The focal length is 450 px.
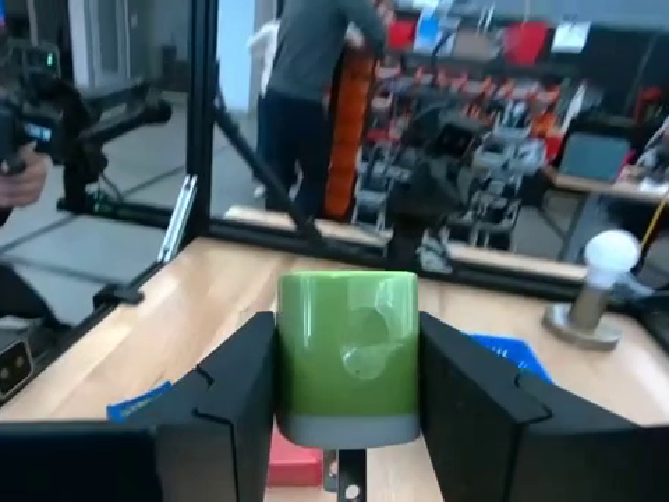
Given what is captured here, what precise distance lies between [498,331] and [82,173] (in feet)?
2.46

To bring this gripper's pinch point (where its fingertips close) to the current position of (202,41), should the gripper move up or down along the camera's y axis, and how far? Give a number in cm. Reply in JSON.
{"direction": "up", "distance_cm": 34.0}

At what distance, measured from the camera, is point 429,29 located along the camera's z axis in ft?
6.96

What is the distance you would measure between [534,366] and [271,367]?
489 millimetres

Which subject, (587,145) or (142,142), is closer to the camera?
(587,145)

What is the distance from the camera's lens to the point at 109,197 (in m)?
0.84

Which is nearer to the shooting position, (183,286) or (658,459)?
(658,459)

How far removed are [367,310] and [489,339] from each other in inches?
18.87

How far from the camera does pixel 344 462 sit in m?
0.09

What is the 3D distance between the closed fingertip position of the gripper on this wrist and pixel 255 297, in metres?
0.54

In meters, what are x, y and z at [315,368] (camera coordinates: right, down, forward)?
(-0.004, 0.023, 0.085)

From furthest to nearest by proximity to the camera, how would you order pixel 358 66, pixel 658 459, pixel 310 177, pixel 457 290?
pixel 310 177 > pixel 358 66 > pixel 457 290 > pixel 658 459

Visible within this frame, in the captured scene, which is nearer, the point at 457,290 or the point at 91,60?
the point at 457,290

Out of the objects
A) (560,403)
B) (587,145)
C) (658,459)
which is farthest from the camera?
(587,145)

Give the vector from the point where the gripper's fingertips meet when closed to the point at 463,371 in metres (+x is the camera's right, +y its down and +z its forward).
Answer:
(0.019, 0.001, -0.036)

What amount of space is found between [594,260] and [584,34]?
411.8 cm

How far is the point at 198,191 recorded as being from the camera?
2.499 ft

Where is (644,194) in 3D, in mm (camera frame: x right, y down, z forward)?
(1400, -256, 2121)

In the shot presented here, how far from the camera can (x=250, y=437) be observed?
0.07 m

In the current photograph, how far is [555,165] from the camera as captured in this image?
2224mm

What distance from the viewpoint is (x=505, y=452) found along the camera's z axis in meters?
0.06

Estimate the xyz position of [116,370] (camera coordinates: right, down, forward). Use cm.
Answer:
(-23.5, 12.8, 45.9)

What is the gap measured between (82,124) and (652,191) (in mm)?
2343

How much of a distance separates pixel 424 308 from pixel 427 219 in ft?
0.49

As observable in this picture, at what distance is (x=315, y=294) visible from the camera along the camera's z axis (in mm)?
88

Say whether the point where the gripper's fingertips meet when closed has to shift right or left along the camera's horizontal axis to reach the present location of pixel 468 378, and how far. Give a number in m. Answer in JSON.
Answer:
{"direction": "right", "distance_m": 0.019}

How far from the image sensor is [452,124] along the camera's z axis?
0.56 meters
